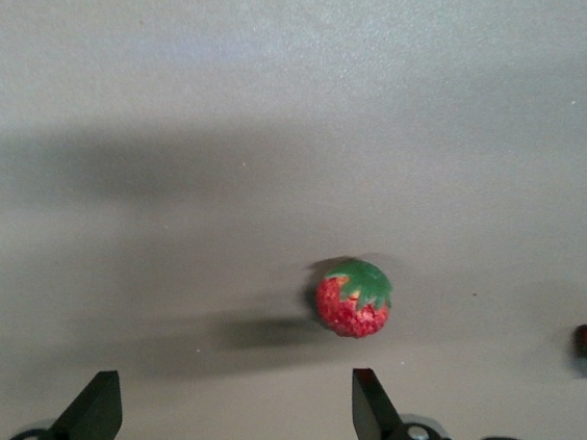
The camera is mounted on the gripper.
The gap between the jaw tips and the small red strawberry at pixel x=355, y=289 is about 6.0cm.
